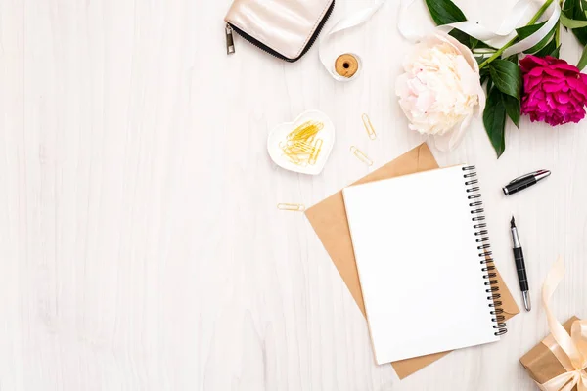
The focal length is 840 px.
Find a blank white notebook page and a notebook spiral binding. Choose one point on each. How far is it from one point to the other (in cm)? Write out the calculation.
Blank white notebook page: pixel (420, 264), depth ≈ 99.3 cm
Notebook spiral binding: pixel (484, 247), depth ≈ 99.2 cm
Offset across the image ≈ 7.9 cm
Depth offset = 99.3 - 99.2 = 0.1 cm
Total distance = √(offset across the image² + depth offset²) = √(7.9² + 0.1²) = 7.9 cm
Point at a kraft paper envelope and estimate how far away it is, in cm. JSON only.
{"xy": [343, 249], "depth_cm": 99.6}
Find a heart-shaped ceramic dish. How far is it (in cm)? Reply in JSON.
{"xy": [288, 128], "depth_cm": 98.9}
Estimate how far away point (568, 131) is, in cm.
99.8
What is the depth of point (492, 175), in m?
0.996
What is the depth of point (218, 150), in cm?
99.7
